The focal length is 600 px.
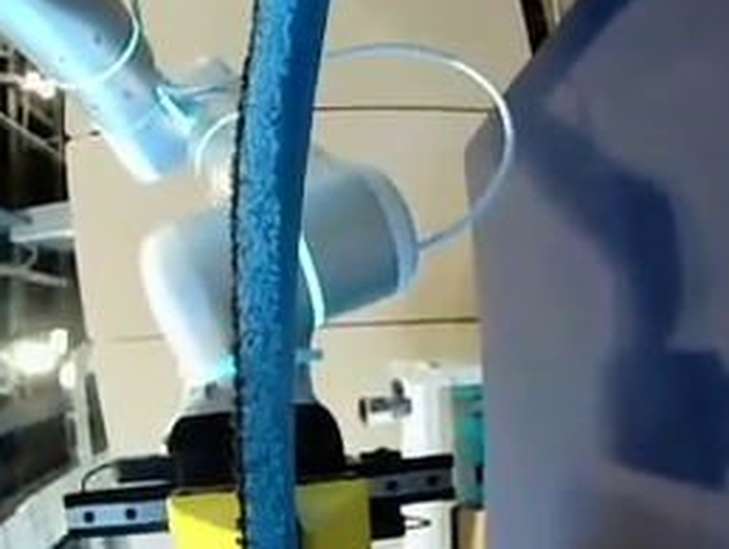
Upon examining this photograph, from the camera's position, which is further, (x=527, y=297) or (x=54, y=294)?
(x=54, y=294)

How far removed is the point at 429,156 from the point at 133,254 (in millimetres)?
1147

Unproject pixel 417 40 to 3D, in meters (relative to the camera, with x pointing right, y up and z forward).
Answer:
(0.224, 0.936, 2.236)

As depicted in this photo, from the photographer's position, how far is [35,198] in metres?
6.540

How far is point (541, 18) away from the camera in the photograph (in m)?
2.317

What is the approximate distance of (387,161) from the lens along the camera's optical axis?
7.180ft

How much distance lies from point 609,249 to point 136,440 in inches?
83.25

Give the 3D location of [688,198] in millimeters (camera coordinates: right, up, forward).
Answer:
(249, 71, 413)

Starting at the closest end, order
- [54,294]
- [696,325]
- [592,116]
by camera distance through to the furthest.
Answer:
[696,325], [592,116], [54,294]

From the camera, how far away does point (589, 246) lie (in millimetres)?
588

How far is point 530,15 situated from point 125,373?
2.223m

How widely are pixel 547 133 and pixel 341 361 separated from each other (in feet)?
5.474

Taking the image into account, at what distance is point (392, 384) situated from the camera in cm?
211.0

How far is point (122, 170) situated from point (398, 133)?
1.011 metres

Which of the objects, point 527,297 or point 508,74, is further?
point 508,74

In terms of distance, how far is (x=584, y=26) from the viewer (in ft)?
1.800

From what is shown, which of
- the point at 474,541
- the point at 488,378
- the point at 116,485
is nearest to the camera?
the point at 116,485

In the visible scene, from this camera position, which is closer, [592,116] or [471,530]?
[592,116]

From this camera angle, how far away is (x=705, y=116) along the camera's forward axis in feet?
1.249

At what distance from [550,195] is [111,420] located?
2.030 m

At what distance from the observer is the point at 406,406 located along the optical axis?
1.857 meters

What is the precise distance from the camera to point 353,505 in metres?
0.128

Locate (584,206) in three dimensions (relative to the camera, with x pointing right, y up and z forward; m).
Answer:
(0.229, 0.079, 0.598)
